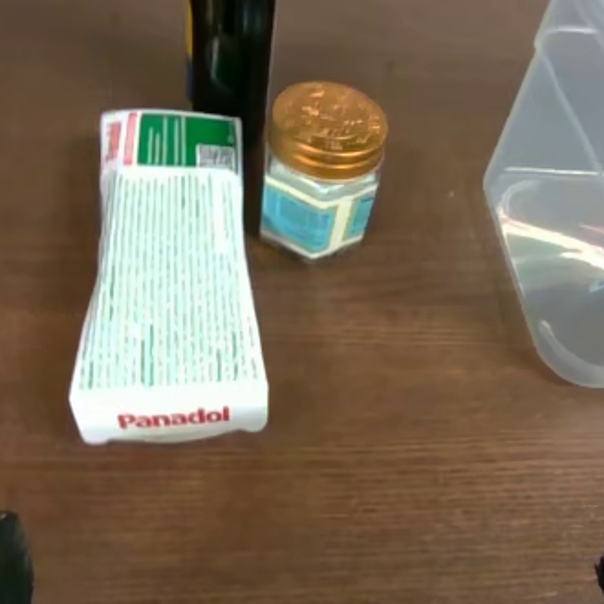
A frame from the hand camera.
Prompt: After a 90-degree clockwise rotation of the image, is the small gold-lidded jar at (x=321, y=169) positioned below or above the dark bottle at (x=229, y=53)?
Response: Below.

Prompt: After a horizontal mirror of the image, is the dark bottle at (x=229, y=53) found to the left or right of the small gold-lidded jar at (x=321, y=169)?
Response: Right.

